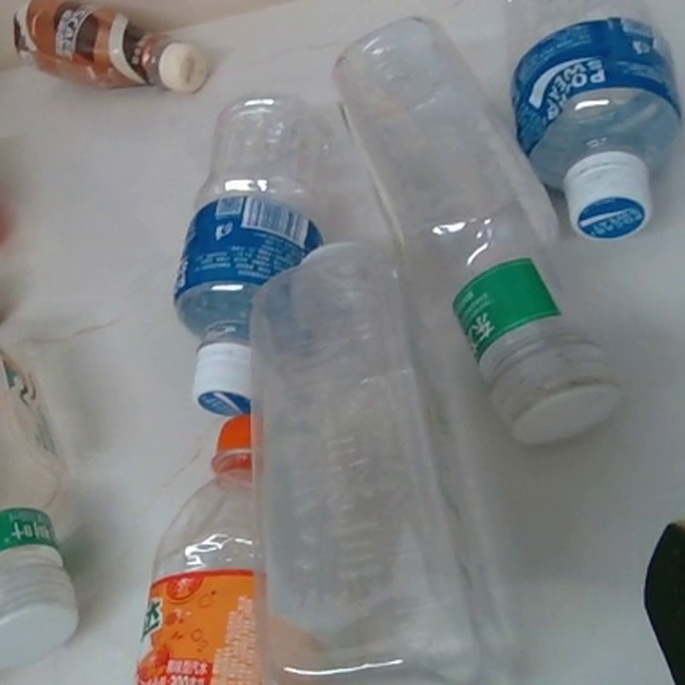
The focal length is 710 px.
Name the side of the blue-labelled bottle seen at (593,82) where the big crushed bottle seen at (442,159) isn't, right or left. right
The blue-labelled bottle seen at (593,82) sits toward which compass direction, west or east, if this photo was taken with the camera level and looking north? east
